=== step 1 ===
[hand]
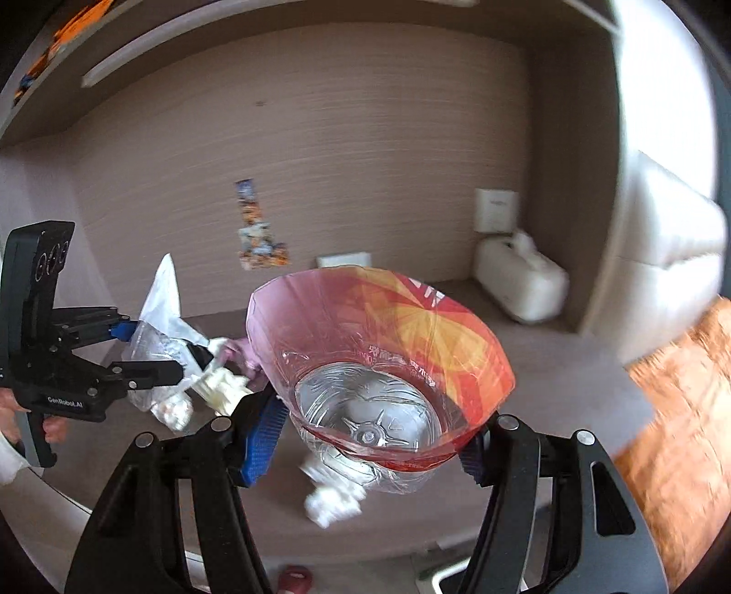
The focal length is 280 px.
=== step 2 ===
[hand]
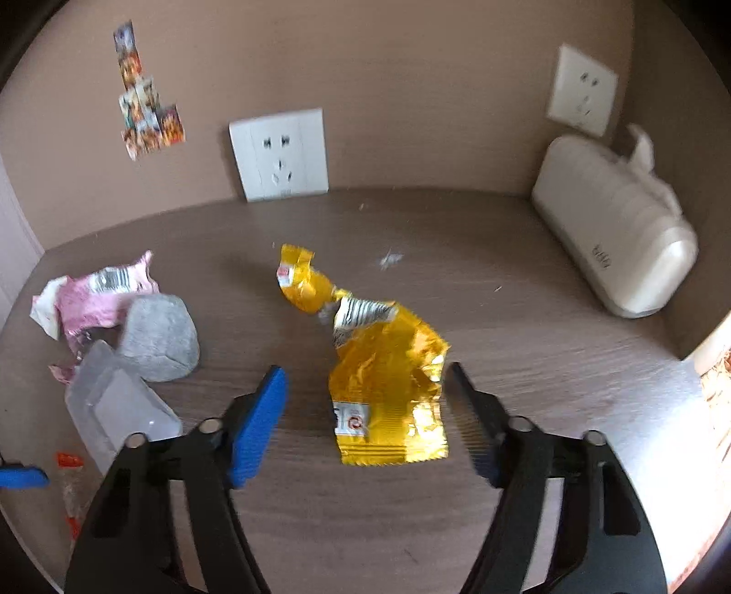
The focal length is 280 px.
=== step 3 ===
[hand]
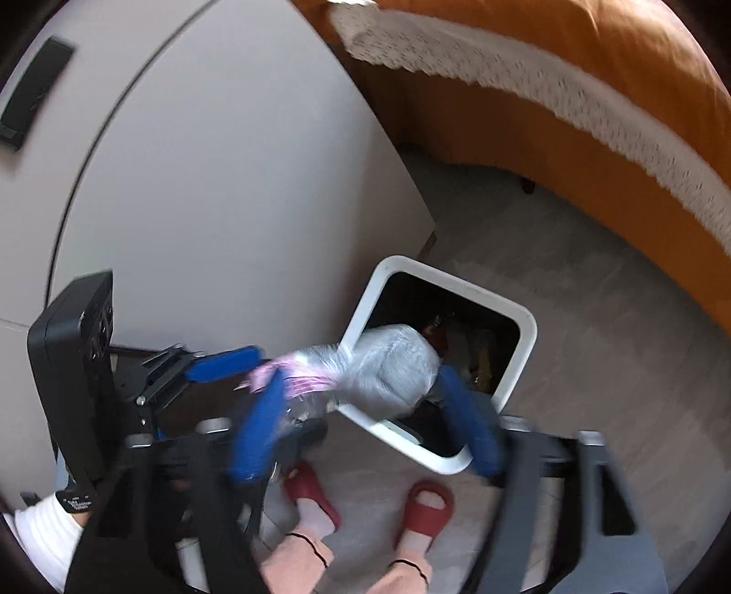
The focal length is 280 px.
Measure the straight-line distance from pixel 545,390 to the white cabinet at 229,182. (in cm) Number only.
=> 62.5
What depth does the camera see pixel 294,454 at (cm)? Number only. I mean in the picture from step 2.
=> 11.6
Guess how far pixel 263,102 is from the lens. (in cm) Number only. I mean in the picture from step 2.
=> 18.7
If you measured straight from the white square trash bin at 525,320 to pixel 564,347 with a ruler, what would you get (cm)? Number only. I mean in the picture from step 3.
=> 32.8
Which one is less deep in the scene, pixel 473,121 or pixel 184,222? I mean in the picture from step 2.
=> pixel 473,121
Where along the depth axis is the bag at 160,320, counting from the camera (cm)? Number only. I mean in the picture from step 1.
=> 16.1
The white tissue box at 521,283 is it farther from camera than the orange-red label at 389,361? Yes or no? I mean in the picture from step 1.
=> yes
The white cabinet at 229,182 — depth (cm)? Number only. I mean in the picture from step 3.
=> 19.7
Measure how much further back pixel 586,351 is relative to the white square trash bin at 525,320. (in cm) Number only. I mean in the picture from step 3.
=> 17.9
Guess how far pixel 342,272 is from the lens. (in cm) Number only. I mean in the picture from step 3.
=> 39.1
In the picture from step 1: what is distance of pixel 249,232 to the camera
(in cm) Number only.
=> 44.4
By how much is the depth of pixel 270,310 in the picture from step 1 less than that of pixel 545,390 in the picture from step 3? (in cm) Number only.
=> 39.0
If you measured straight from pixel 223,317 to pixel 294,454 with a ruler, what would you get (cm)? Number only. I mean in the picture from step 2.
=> 10.0
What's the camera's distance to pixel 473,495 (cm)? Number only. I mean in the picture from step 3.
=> 47.8
